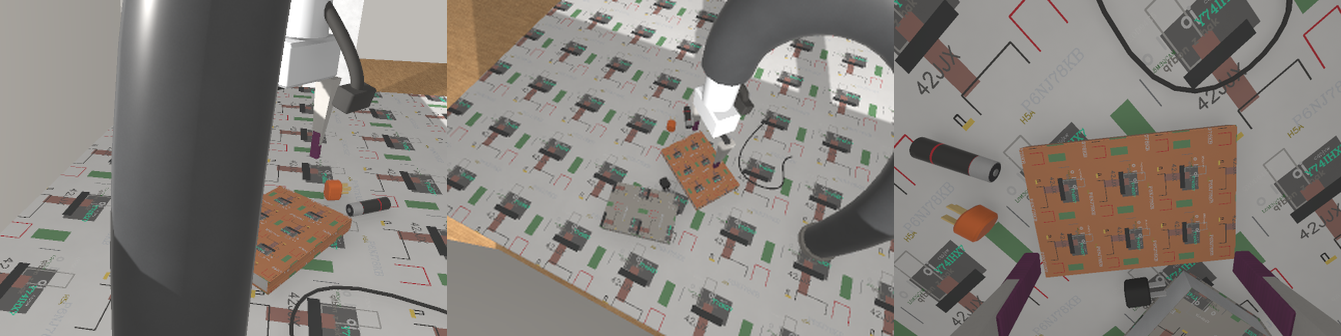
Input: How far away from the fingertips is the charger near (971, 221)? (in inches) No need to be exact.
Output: around 6 inches
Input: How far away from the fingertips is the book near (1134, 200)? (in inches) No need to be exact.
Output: around 4 inches
